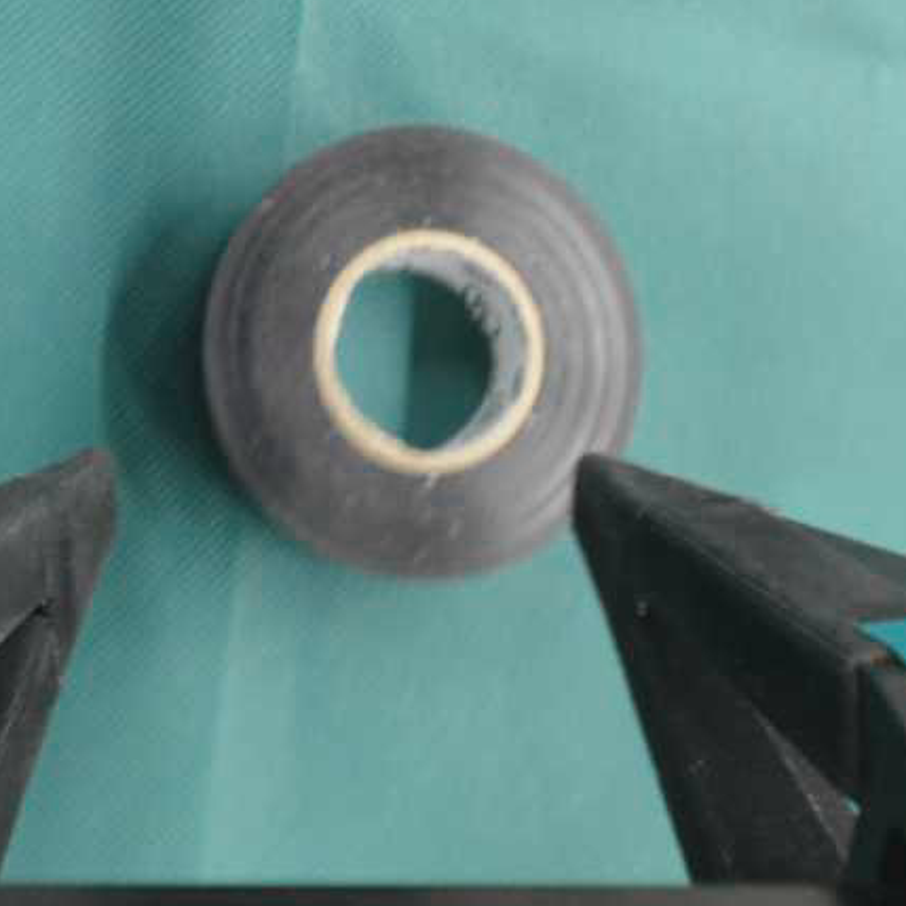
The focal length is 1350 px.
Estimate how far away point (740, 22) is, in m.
0.24
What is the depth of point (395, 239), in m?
0.20
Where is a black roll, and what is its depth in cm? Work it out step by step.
Location: (448, 205)
Opposite edges: (286, 524), (552, 178)
Apparent size = sqrt((552 - 286)^2 + (524 - 178)^2) = 436 px
Physical size: about 6.8 cm
Depth = focal length * physical size / apparent size = 1350 * 6.8 / 436 = 21.1 cm
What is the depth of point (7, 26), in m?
0.21
